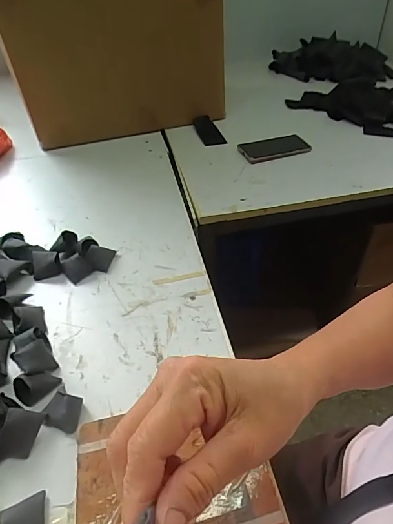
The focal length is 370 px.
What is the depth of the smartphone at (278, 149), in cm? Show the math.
Edge pixels: (241, 155), (307, 143)
Physical span across the line of sight ≈ 15.4 cm
Span in pixels = √((307 − 241)² + (155 − 143)²) = 67 px
Depth = focal length × physical span ÷ span in pixels = 370 × 15.4 ÷ 67 = 85.0 cm
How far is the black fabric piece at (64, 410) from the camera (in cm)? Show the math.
Edge pixels: (41, 412), (78, 424)
Physical span across the line of sight ≈ 4.2 cm
Span in pixels = √((78 − 41)² + (424 − 412)²) = 39 px
Depth = focal length × physical span ÷ span in pixels = 370 × 4.2 ÷ 39 = 39.8 cm
